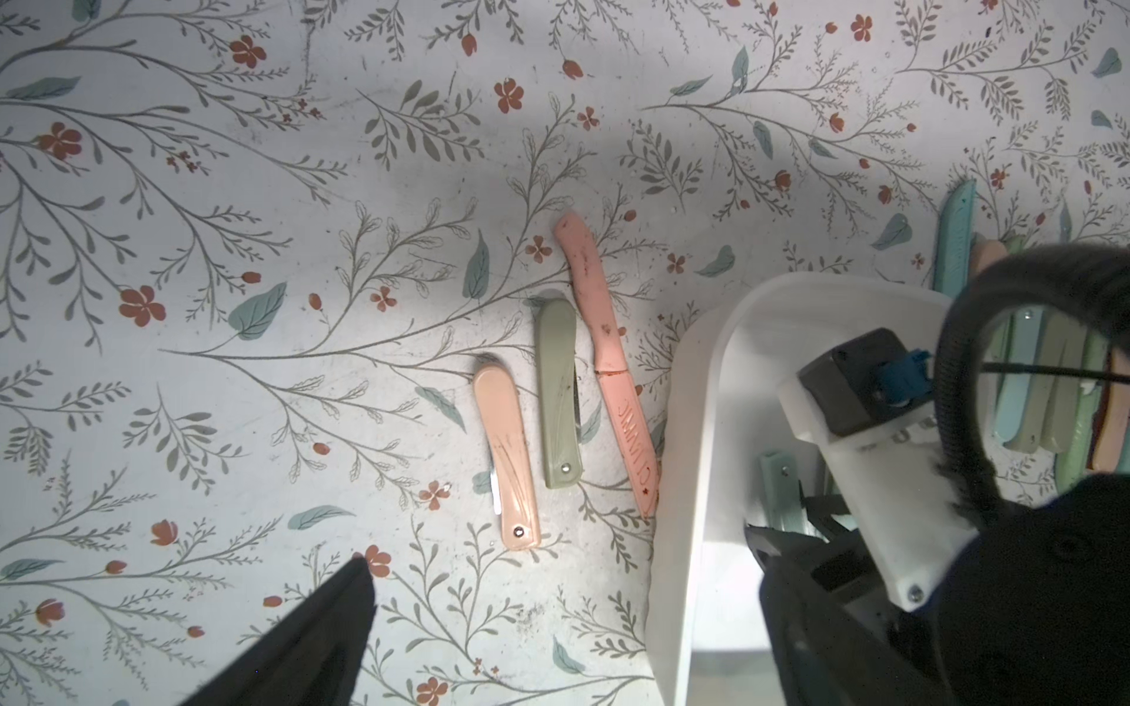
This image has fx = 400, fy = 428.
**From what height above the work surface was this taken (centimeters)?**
~22.7 cm

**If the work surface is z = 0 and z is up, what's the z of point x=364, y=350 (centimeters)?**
~0.0 cm

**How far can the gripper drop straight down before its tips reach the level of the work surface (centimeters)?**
~13.5 cm

